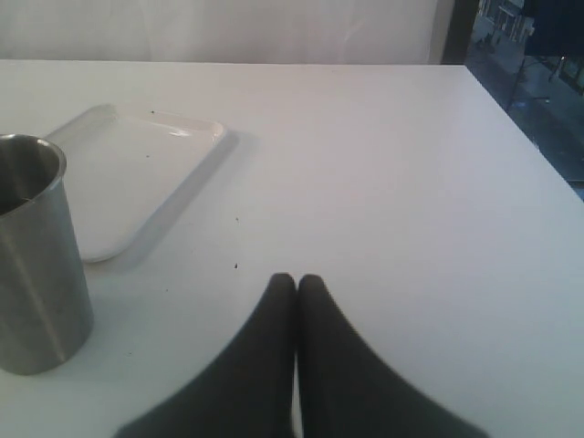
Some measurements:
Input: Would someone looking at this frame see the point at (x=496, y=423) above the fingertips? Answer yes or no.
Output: no
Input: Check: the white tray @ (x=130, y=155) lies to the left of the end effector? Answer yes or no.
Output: yes
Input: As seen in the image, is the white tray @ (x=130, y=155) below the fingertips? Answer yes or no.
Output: no
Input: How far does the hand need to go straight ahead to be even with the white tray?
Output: approx. 37.8 centimeters
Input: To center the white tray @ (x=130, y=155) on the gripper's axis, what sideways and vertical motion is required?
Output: left 17.1 centimeters, down 5.3 centimeters
